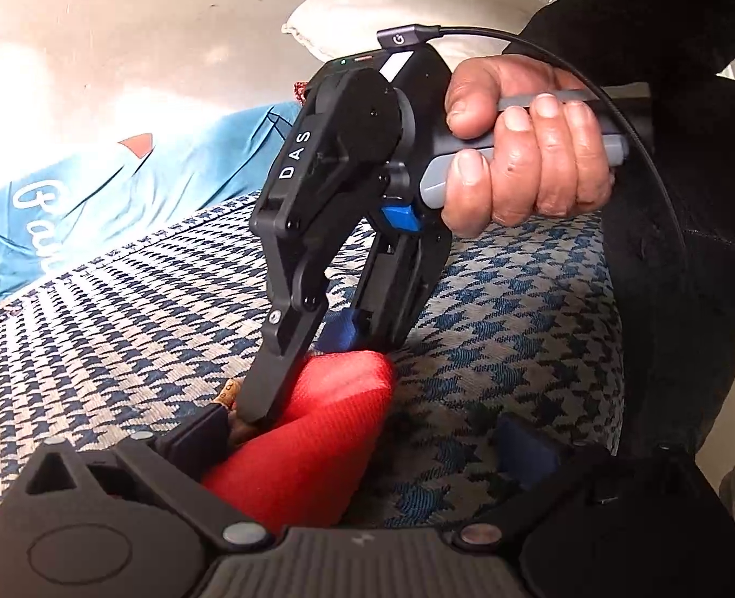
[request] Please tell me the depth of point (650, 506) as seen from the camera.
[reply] 5.9 cm
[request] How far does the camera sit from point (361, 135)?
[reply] 15.4 cm
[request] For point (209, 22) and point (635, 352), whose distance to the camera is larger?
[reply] Point (209, 22)
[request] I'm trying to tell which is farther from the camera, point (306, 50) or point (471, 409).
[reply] Point (306, 50)
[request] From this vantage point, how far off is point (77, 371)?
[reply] 21.9 cm
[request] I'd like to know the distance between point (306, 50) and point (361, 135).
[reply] 82.4 cm
